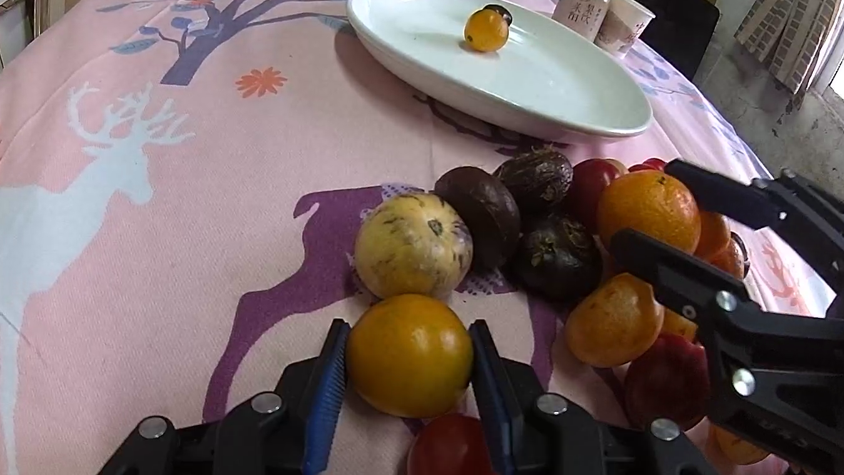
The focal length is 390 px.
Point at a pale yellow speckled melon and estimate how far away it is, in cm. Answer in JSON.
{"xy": [413, 245], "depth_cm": 11.8}
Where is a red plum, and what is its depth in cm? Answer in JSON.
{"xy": [455, 462], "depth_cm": 8.9}
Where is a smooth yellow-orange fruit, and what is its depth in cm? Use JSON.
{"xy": [411, 355], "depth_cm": 9.8}
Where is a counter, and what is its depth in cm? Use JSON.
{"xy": [162, 263], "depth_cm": 13.0}
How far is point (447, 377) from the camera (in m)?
0.099
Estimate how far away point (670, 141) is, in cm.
30.3
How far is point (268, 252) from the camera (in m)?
0.145
